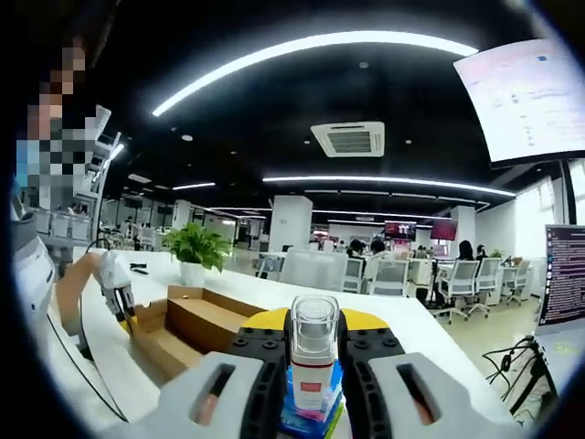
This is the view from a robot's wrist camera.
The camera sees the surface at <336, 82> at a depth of 168.2 cm.
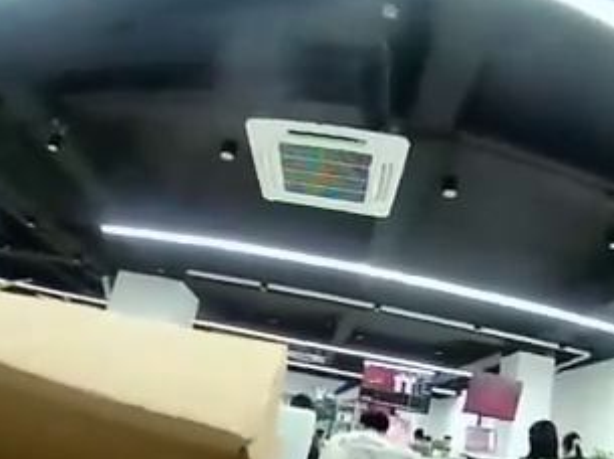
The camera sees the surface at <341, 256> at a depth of 411.1 cm.
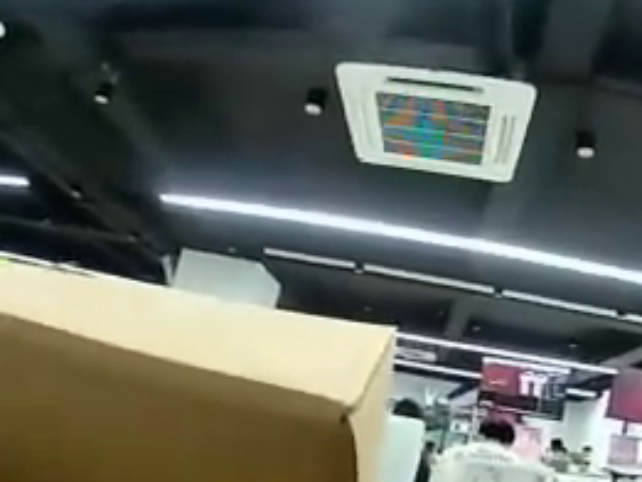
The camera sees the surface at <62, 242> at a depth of 520.7 cm.
